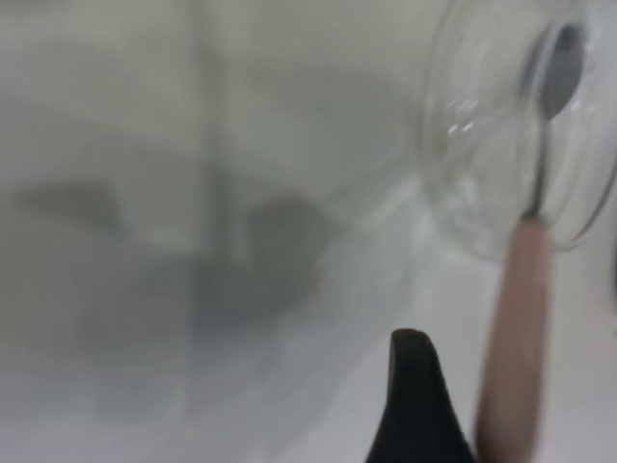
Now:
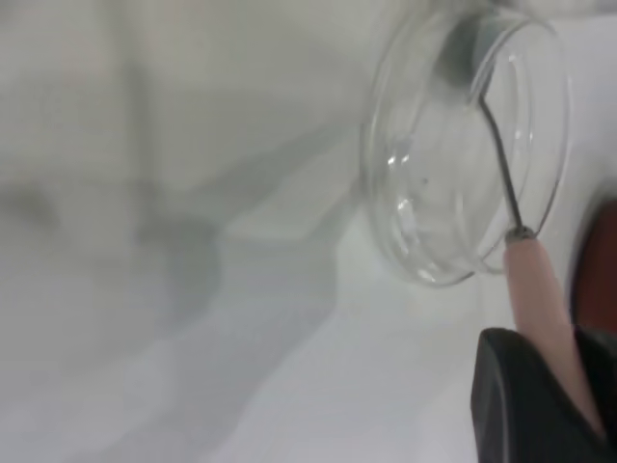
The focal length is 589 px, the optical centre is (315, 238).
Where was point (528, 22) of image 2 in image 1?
out of view
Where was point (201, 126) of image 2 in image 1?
[263, 33]
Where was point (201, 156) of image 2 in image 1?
[260, 68]
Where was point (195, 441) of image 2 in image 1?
[242, 384]
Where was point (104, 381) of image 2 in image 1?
[152, 311]
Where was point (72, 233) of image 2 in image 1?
[124, 141]
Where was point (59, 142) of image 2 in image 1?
[113, 33]
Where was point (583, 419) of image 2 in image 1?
on the gripper
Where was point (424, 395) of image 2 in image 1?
[469, 356]
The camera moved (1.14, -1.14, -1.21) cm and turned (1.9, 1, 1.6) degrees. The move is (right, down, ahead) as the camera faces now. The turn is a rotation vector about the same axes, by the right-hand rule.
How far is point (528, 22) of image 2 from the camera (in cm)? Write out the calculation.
Match in image 1: out of view, so can't triangulate
Depth by eye: about 21.6 cm
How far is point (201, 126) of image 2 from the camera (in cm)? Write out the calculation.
Match in image 1: (263, 33)
Lens distortion: small
Without the rotation = (263, 33) rotated by (-1.9, -1, -1.6) degrees = (248, 56)
Shift in y = 56 - 126 = -70 px
Pixels from centre = 56 - 238 = -182 px
Depth = (focal length * move down - pixels from centre * move ahead) / shift = (589 * (-1.14) - (-182) * (-1.21)) / (-70) = (-671.46 - 220.22) / (-70) = -891.68 / (-70) = 12.7 cm
